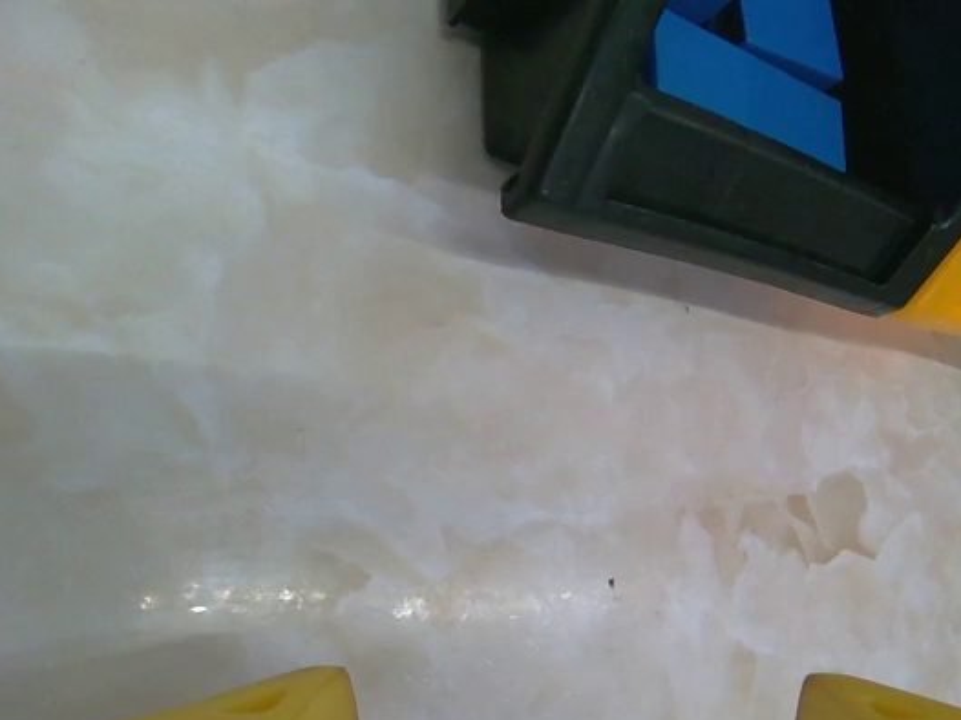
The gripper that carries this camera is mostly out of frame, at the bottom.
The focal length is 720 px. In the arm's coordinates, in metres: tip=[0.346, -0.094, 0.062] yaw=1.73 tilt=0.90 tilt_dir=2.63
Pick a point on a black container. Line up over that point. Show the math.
Black container: at (954, 86)
Spot straight below the gripper: (411, 674)
Offset right in the image ~ 0.105 m
Offset up in the image ~ 0.136 m
Image right, in the arm's axes = (cos(yaw), sin(yaw)) = (cos(1.73), sin(1.73)) = (-0.159, 0.987)
Image up, in the arm's axes = (-sin(yaw), cos(yaw)) = (-0.987, -0.159)
Move = offset right * image right + offset up * image up = 0.105 * (-0.159, 0.987) + 0.136 * (-0.987, -0.159) = (-0.151, 0.082) m
Goal = tip + move = (0.346, -0.094) + (-0.151, 0.082) = (0.195, -0.012) m
Length of the move = sqrt((-0.151)**2 + 0.082**2) = 0.172 m
Lined up before moving (within 0.02 m)? 0.172 >= 0.02, so no
